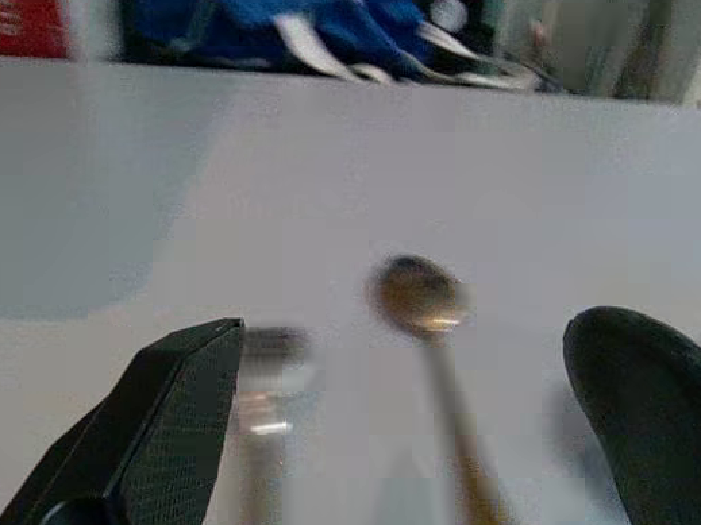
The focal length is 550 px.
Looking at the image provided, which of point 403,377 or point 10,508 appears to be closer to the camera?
point 10,508

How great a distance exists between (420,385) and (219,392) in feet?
0.485

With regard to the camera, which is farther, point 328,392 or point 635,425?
point 328,392

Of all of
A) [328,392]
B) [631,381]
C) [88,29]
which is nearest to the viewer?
[631,381]

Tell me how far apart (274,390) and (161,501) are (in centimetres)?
13.3

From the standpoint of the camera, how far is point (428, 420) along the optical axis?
21.2 centimetres

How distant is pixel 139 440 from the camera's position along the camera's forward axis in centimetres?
6.6

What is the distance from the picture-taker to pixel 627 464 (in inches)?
3.26

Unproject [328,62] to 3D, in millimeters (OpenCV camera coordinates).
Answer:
(-25, -244, 692)

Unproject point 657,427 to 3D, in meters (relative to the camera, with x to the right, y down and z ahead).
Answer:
(0.043, 0.023, 0.076)

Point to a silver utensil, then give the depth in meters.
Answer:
(269, 404), 0.199 meters

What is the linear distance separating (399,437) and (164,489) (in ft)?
0.476

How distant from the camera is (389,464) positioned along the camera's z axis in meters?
0.194

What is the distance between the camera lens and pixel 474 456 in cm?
19.9

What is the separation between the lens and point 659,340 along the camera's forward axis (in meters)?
0.080

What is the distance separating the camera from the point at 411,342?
0.825 ft

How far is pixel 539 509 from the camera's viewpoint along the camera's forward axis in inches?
7.15

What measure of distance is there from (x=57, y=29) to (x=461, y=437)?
24.14 inches
